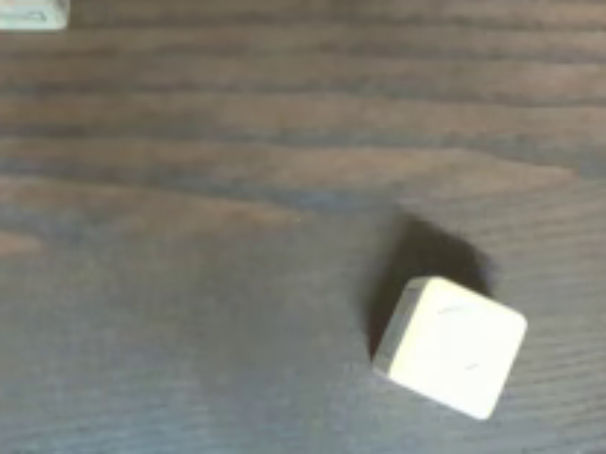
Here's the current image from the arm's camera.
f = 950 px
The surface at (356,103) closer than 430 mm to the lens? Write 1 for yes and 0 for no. 1
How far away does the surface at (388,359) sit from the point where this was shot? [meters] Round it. 0.26 m.
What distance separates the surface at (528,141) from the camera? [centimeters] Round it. 29 cm.
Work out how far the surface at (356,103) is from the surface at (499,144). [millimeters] 46 mm.
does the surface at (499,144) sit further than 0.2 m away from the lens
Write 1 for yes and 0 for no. 1
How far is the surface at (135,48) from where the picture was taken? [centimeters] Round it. 29 cm.
